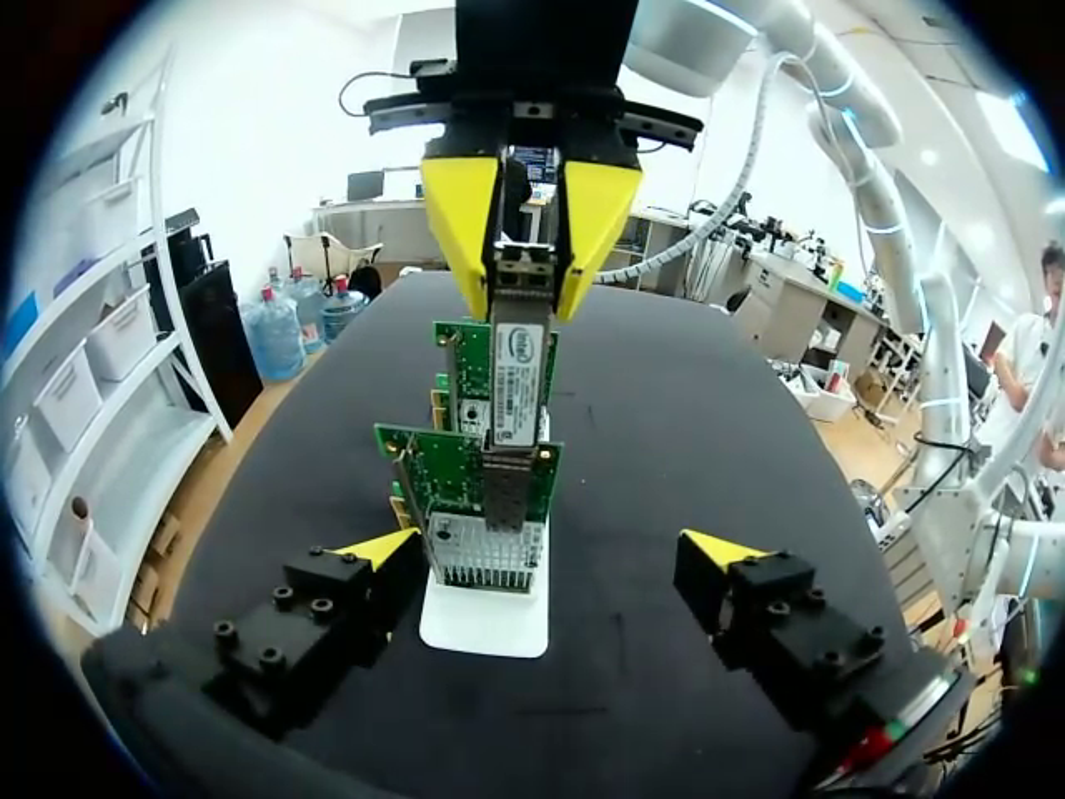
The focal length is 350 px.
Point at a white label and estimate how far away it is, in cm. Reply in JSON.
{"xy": [520, 342], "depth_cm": 8.2}
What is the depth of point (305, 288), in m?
1.50
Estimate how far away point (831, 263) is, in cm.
203.4
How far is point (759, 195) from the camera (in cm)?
218.9
